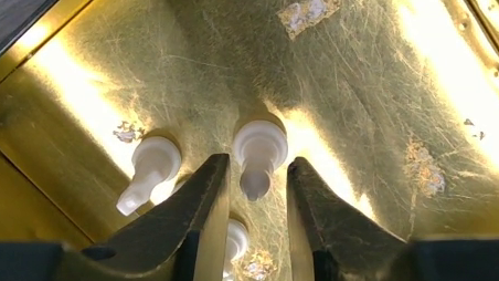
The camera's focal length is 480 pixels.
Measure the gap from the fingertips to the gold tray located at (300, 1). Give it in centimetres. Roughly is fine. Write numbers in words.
six centimetres
